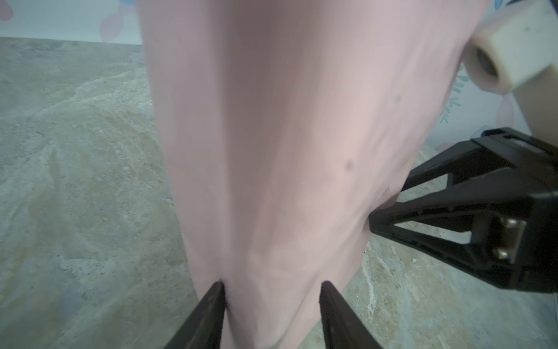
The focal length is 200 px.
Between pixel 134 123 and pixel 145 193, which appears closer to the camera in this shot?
pixel 145 193

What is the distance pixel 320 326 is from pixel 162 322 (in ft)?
0.419

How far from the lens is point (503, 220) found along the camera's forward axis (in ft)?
0.356

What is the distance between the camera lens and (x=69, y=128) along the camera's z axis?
211 millimetres

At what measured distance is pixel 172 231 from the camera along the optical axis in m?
0.181

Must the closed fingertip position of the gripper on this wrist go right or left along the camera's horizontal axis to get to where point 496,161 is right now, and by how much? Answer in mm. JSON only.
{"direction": "right", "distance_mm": 141}

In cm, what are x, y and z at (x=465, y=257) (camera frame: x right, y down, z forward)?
(12.2, 4.7, 12.5)

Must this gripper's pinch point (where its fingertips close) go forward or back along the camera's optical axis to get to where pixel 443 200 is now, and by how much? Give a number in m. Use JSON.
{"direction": "forward", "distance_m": 0.021}

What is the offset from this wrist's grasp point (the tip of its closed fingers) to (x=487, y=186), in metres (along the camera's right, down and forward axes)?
(0.118, -0.047, 0.013)

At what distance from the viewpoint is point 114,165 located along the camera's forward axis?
0.663 feet

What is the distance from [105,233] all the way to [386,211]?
22.3cm

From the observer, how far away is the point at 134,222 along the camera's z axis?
17.6 cm

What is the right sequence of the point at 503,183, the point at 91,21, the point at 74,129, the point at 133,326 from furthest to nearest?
the point at 91,21 → the point at 74,129 → the point at 133,326 → the point at 503,183

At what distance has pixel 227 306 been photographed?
0.091 meters

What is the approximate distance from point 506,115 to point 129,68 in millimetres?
761

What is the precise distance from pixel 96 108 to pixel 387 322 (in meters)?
0.395

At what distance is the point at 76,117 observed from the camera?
22.2 cm

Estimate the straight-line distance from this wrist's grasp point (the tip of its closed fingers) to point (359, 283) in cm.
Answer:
15.6

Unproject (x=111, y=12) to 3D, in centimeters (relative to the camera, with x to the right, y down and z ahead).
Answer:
(-27.8, -26.5, 33.3)

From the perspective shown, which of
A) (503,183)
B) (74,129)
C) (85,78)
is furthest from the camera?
(85,78)

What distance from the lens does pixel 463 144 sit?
0.143m

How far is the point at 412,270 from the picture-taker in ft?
0.800

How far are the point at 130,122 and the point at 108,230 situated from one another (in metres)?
0.136

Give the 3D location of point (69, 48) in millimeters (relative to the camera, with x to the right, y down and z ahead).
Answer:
(-302, -180, 288)

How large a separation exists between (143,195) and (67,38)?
1.088 feet

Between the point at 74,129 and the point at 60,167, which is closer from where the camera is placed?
the point at 60,167
